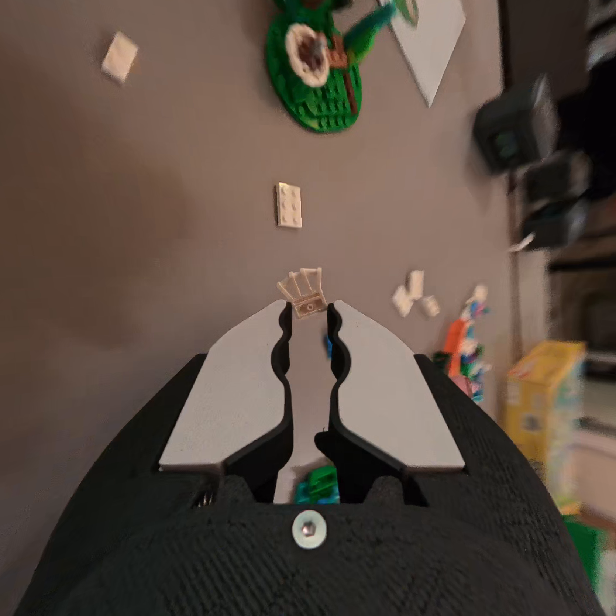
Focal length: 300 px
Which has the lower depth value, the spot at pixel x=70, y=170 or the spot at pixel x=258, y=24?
The spot at pixel x=70, y=170
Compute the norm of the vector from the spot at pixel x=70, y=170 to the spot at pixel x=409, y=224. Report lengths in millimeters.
~239mm
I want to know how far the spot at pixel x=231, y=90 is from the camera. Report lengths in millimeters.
~166mm
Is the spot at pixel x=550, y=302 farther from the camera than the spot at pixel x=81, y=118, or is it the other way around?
The spot at pixel x=550, y=302
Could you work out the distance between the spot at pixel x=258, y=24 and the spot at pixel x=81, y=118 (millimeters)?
~115mm
